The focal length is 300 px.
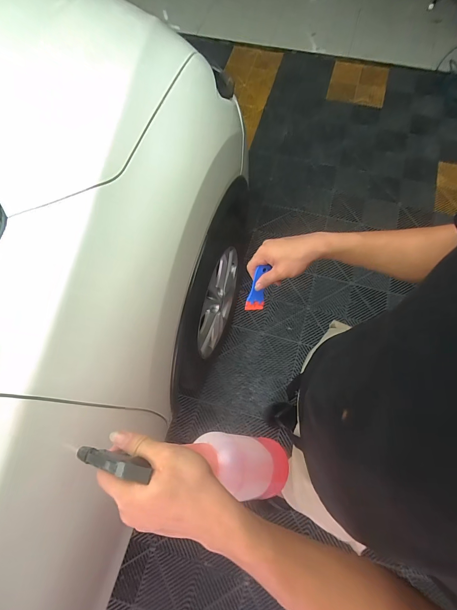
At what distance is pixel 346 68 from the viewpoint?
2078mm

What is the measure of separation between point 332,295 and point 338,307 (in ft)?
0.229

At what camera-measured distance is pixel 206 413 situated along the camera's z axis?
138.7 centimetres

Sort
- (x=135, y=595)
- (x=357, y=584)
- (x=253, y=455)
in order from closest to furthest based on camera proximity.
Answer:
(x=357, y=584) → (x=253, y=455) → (x=135, y=595)

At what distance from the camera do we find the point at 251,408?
1399 millimetres

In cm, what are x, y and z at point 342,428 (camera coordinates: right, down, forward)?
(12.2, 13.2, 31.2)

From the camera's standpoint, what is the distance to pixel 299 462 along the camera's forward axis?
0.592 m

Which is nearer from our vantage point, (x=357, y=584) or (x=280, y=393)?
(x=357, y=584)

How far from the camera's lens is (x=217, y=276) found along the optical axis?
1.160m

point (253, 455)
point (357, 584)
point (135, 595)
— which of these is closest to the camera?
point (357, 584)

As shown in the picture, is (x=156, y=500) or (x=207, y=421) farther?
(x=207, y=421)

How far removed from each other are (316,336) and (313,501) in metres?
0.997

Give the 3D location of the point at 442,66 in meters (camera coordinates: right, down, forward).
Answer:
(1.460, -1.623, 1.999)

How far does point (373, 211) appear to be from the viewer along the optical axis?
5.915 ft

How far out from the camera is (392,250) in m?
0.463

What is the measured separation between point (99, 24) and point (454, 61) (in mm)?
2242

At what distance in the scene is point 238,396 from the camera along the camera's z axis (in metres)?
1.426

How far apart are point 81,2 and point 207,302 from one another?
102.1 centimetres

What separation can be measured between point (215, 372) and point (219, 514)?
1.191 metres

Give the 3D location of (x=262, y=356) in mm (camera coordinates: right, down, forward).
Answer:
(170, 256, 1486)

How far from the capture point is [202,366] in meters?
1.467

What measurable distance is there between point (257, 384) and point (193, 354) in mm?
340

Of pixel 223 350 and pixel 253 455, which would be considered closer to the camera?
pixel 253 455
